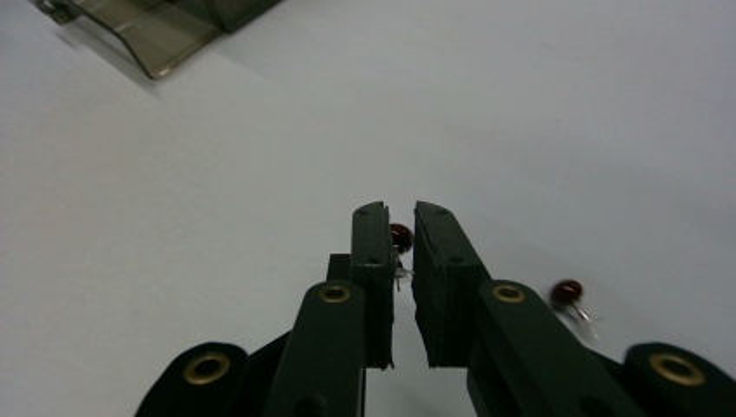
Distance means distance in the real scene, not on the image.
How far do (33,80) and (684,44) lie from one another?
40.4 cm

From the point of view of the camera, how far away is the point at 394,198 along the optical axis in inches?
6.66

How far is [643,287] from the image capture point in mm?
136

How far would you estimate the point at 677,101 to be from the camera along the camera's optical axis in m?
0.18

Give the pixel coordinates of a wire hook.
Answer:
(400, 235)

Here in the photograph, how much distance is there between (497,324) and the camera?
0.06 metres

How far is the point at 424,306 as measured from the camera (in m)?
0.09

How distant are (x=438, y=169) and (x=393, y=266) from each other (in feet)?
0.34

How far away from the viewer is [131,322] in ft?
0.50

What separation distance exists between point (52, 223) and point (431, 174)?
0.19m

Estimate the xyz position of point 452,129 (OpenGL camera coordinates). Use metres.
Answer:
(0.042, 0.039, -0.188)

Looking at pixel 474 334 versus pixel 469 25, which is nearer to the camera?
pixel 474 334

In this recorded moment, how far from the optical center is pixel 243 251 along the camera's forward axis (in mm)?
163

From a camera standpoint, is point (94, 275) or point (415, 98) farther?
point (415, 98)

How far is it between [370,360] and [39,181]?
0.22 m

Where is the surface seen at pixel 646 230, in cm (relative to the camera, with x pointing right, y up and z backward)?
(11.0, -0.9, -14.8)

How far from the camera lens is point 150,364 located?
0.14 m

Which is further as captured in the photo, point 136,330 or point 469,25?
point 469,25
